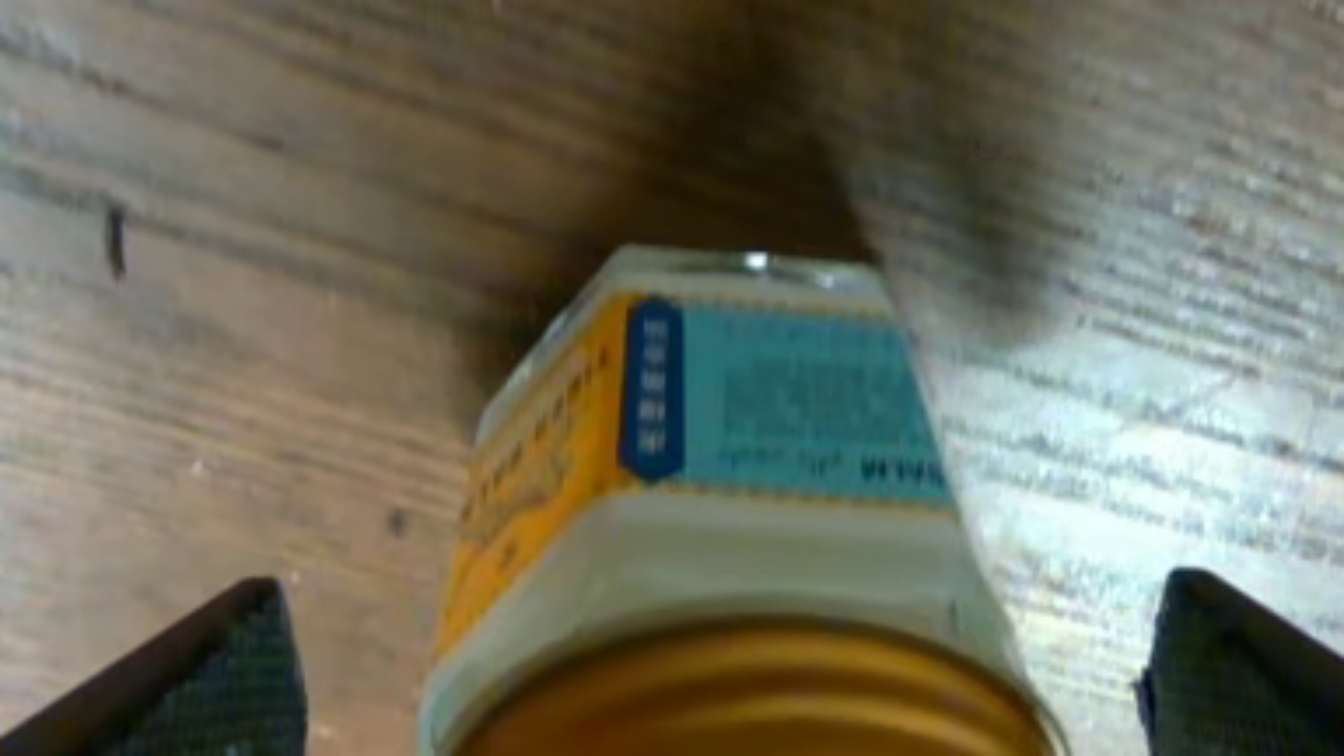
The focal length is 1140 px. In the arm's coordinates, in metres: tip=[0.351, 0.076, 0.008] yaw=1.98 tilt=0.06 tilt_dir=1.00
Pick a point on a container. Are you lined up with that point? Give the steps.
Container: at (726, 687)
Spot straight below the gripper: (720, 487)
Error right in the image ≈ -0.001 m
Error up in the image ≈ 0.025 m (measured parallel to the ground, though from here the point appears below the landing spot)
Image right, in the arm's axes = (cos(yaw), sin(yaw)) = (cos(1.98), sin(1.98)) = (-0.398, 0.917)
Image up, in the arm's axes = (-sin(yaw), cos(yaw)) = (-0.917, -0.398)
Move = error right * image right + error up * image up = -0.001 * (-0.398, 0.917) + 0.025 * (-0.917, -0.398) = (-0.023, -0.011) m
Goal = tip + move = (0.351, 0.076) + (-0.023, -0.011) = (0.328, 0.065) m
Length of the move = sqrt((-0.023)^2 + (-0.011)^2) = 0.025 m
Lined up (within 0.02 m)? 0.025 >= 0.02, so no
